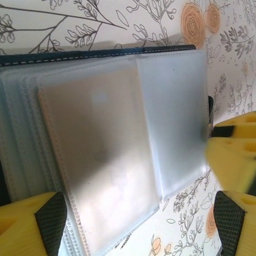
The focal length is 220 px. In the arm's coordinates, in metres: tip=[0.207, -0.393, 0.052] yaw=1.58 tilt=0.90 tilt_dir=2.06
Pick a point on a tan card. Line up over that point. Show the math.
Tan card: pixel (100, 154)
Where the gripper would land: (106, 188)
Gap right in the picture: about -0.004 m
Gap up in the picture: about 0.017 m
Picture right, in the arm's axes = (cos(yaw), sin(yaw)) = (cos(1.58), sin(1.58)) = (-0.009, 1.000)
Picture up, in the arm's axes = (-sin(yaw), cos(yaw)) = (-1.000, -0.009)
Move = gap right * picture right + gap up * picture up = -0.004 * (-0.009, 1.000) + 0.017 * (-1.000, -0.009) = (-0.017, -0.004) m
New position = tip + move = (0.207, -0.393) + (-0.017, -0.004) = (0.190, -0.397) m
Length of the move = sqrt((-0.017)^2 + (-0.004)^2) = 0.017 m
Lined up before moving (within 0.02 m)? 0.017 < 0.02, so yes
